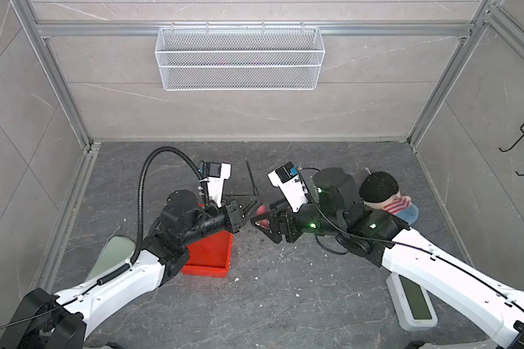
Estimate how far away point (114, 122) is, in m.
1.214
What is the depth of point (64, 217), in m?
1.089
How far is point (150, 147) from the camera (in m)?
1.231
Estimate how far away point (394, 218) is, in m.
0.564
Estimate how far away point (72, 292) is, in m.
0.477
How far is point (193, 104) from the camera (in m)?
1.167
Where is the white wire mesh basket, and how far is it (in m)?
(288, 61), 0.908 m
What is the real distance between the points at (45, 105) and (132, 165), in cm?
31.6
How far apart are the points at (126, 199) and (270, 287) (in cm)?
51.5
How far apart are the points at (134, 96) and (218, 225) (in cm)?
63.1
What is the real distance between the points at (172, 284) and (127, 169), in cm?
44.2
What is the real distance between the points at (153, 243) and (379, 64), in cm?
84.7
